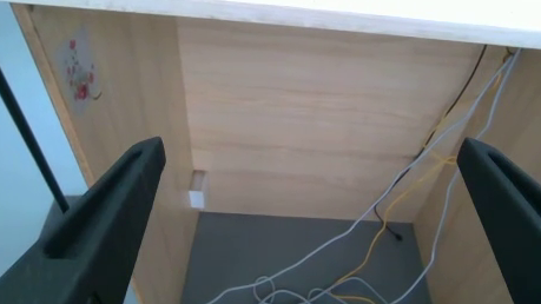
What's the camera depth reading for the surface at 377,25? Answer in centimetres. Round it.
33 cm
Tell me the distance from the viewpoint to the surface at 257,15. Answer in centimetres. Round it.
33 cm
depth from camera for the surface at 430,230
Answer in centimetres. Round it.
117 cm
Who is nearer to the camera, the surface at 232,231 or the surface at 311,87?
the surface at 311,87
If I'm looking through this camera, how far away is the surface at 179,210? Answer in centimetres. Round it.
101 cm
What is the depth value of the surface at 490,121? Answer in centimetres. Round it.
92 cm
